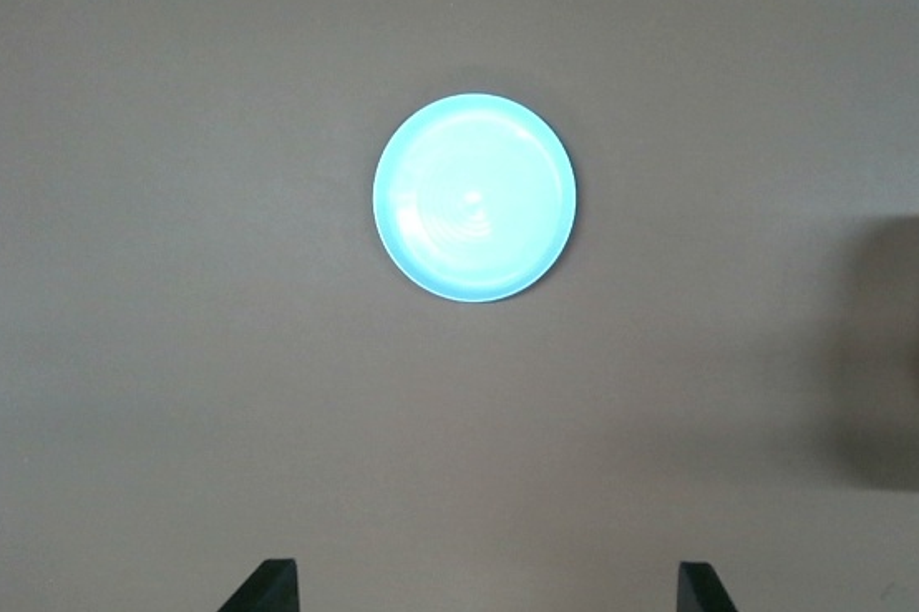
What's the range from the camera to the light blue plate? A rough figure will do. Don't use digits. Fifty-nine centimetres
Tell me if the light blue plate is wider than 35 centimetres. Answer yes or no. No
